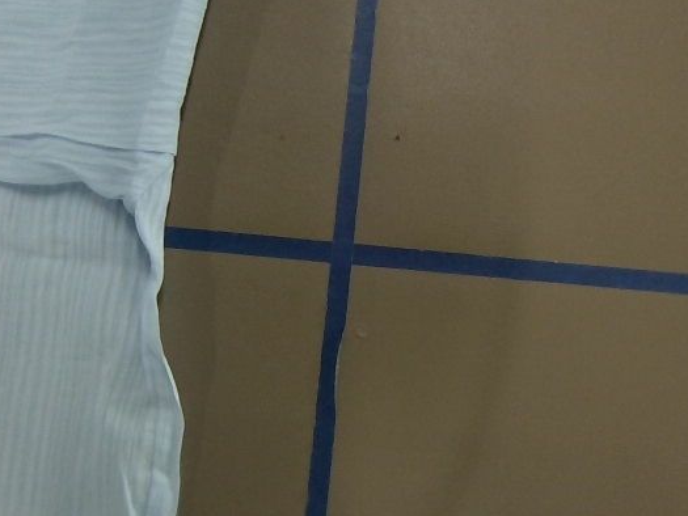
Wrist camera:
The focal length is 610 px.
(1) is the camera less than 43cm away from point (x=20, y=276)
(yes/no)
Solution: Yes.
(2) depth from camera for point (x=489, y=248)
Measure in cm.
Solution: Around 28.3cm.
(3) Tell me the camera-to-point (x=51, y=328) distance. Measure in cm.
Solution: Around 27.9cm.
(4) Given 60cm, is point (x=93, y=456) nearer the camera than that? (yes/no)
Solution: Yes.
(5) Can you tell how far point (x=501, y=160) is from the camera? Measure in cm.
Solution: Around 28.5cm.
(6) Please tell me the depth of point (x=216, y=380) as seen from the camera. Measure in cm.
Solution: Around 27.9cm.
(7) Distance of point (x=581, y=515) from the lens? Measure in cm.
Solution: Around 27.8cm.
